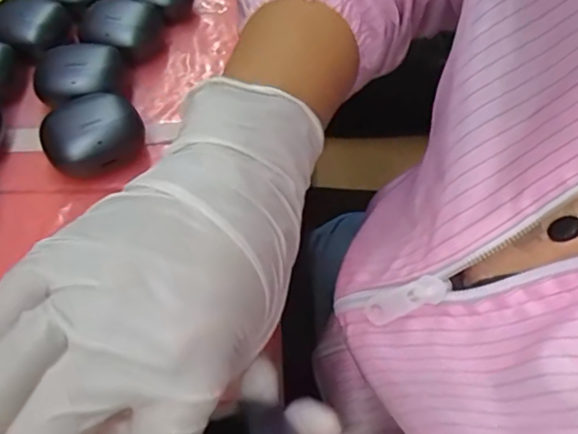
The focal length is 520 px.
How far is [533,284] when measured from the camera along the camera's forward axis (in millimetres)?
169

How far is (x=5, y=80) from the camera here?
32.8 cm

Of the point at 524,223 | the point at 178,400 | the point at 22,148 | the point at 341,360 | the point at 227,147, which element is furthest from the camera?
the point at 22,148

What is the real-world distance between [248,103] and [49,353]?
0.111 meters

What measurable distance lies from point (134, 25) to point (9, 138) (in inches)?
4.40

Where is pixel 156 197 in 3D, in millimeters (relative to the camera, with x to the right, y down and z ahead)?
(-46, -7, 182)

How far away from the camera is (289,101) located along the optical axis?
0.207 meters

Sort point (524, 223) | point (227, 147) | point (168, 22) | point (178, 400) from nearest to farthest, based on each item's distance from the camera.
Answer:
point (178, 400) → point (524, 223) → point (227, 147) → point (168, 22)

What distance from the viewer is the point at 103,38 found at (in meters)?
0.350

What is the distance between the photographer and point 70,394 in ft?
0.475

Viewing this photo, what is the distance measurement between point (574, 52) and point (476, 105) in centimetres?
3.9

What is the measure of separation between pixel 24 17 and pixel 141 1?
8.0 cm

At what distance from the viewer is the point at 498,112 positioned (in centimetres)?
16.9

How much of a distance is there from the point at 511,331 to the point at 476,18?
0.342 ft

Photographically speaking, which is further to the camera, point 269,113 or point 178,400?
point 269,113

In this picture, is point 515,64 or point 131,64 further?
point 131,64

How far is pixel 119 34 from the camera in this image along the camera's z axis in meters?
0.351

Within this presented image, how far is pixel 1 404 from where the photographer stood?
14.5 centimetres

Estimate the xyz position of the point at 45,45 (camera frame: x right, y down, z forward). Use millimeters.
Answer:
(-168, -118, 352)

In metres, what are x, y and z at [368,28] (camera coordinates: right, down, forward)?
(0.041, -0.097, 0.261)

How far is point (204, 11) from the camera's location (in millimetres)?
407

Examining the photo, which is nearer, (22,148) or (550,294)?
(550,294)

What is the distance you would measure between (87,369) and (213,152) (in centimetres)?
8.4
